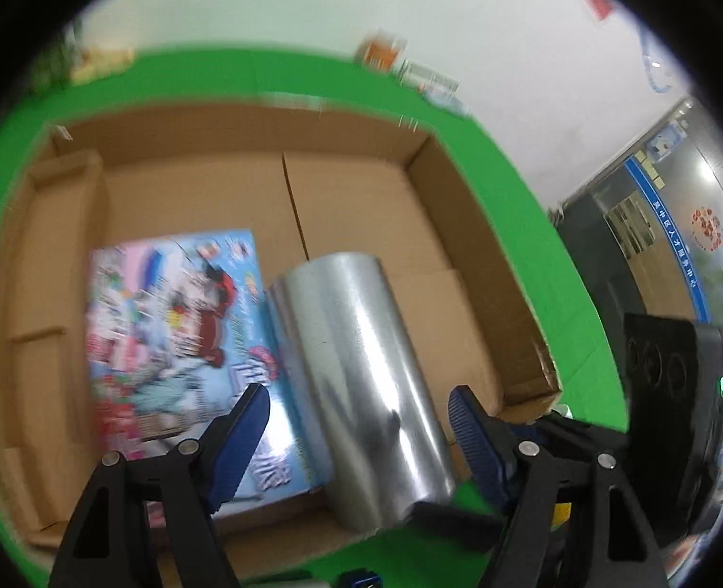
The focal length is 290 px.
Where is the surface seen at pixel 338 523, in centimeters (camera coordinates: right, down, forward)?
(-1.3, 13.5, 13.5)

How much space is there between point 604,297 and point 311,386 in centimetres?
246.5

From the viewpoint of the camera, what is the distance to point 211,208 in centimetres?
22.1

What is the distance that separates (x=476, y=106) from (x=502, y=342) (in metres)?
0.933

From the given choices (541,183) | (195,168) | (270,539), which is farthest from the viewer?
(541,183)

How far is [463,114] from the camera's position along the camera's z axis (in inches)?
24.86

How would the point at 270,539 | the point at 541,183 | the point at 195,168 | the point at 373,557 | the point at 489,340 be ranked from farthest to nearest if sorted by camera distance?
the point at 541,183 → the point at 489,340 → the point at 195,168 → the point at 373,557 → the point at 270,539

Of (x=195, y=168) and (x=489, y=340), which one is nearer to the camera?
(x=195, y=168)

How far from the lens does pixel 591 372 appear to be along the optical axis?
15.10 inches

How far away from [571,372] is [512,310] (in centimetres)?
21.9

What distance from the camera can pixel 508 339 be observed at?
0.263 meters

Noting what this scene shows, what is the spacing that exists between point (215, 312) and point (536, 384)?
0.274m

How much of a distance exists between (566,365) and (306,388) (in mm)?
394

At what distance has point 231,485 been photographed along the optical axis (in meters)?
0.067

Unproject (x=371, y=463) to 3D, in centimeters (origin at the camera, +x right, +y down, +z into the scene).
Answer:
(0.5, 8.3, 12.9)

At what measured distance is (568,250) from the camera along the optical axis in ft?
6.342

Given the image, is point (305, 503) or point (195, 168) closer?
point (305, 503)

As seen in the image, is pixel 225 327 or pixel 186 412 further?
pixel 225 327

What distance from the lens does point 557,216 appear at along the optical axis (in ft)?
6.169

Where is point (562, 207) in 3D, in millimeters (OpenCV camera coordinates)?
(1561, -693, 1843)

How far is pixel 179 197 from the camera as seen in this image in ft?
0.695

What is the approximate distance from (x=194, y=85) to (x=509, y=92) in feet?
3.245

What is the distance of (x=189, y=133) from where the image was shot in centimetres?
19.9
